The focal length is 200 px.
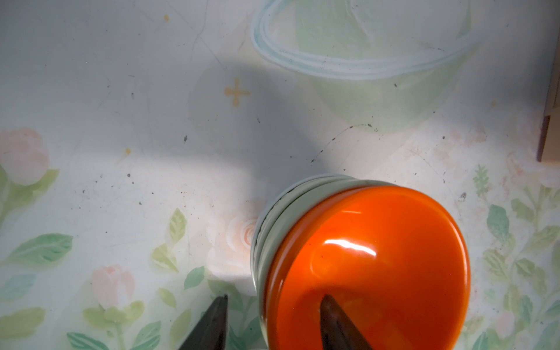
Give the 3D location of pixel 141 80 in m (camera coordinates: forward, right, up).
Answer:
(0.176, -0.119, 0.090)

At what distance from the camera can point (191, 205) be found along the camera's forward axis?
19.4 cm

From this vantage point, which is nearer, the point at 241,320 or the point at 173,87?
the point at 173,87

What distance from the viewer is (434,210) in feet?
0.316

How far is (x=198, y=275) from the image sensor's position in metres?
0.203

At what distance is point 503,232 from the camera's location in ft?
0.822

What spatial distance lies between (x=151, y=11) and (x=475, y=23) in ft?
1.083

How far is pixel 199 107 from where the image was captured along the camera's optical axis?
0.608ft

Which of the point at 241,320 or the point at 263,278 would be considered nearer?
the point at 263,278

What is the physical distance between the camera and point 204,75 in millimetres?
183

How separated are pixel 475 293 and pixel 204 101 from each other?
395 millimetres

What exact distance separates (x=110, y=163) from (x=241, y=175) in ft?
0.393

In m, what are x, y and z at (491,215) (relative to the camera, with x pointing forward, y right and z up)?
(0.245, 0.273, -0.033)

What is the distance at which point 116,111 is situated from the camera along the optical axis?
0.579ft

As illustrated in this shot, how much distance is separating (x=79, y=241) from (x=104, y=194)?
0.156 ft

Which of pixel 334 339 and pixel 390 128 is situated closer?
pixel 334 339

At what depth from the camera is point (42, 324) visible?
7.40 inches

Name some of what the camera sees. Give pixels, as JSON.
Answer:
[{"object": "glossy orange bowl", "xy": [378, 257]}]
